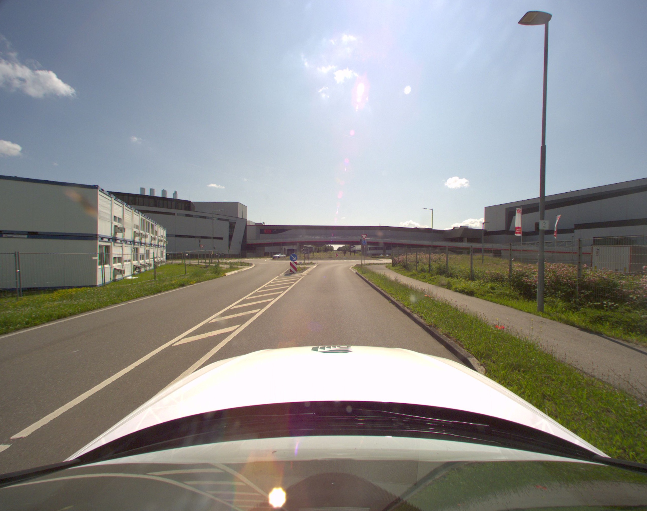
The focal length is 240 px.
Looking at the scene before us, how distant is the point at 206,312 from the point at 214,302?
1468 mm

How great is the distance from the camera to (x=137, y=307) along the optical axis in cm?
717

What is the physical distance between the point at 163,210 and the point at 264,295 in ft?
239

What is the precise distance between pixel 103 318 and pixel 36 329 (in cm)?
113

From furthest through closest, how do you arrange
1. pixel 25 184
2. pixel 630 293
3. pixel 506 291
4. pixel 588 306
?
pixel 25 184, pixel 506 291, pixel 588 306, pixel 630 293

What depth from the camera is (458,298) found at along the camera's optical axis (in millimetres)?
8457

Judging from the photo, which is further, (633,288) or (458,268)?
(458,268)

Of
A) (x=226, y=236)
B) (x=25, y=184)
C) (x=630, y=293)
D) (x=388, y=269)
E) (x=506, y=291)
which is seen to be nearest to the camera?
(x=630, y=293)

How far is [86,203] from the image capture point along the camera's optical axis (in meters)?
13.2

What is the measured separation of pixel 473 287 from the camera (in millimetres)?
9613

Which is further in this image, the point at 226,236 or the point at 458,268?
the point at 226,236

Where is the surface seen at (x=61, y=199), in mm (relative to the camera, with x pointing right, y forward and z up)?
(-14034, 12723, 2802)

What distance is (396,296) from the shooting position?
7.73 m

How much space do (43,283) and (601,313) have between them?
2191 cm

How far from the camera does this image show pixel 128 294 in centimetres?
871

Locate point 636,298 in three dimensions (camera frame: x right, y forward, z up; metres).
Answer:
(6.70, 5.26, -0.96)

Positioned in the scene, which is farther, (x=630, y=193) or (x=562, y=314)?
(x=630, y=193)

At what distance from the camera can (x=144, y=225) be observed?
79.4 feet

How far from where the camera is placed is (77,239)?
1299 cm

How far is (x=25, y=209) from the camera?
12.1 m

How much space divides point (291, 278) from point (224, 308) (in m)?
8.23

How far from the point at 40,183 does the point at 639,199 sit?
13350cm

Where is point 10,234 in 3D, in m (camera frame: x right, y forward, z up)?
(-16.07, 12.27, 1.00)
